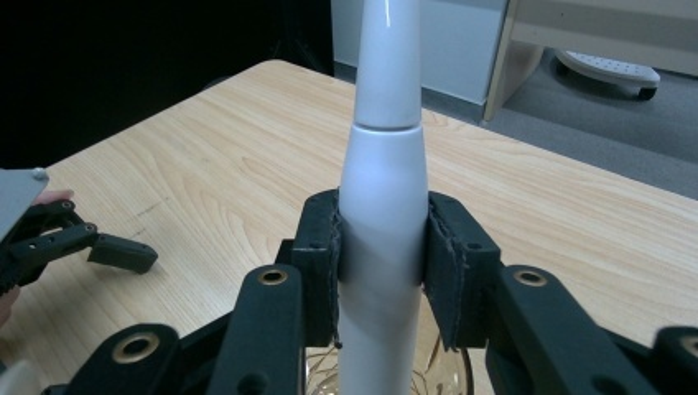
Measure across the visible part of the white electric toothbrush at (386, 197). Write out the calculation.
Actual span ~ 2.2 cm
Edge pixels: (339, 197), (427, 197)
Span in pixels = 427 - 339 = 88 px
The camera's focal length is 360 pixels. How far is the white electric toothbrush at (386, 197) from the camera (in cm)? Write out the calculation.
Distance = focal length * actual span / span in pixels = 360 * 2.2 / 88 = 9.0 cm
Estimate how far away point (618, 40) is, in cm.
101.0
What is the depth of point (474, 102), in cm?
137.6
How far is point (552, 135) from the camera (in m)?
1.31
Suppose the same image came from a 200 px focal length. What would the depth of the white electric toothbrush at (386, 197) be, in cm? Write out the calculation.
Distance = focal length * actual span / span in pixels = 200 * 2.2 / 88 = 5.0 cm
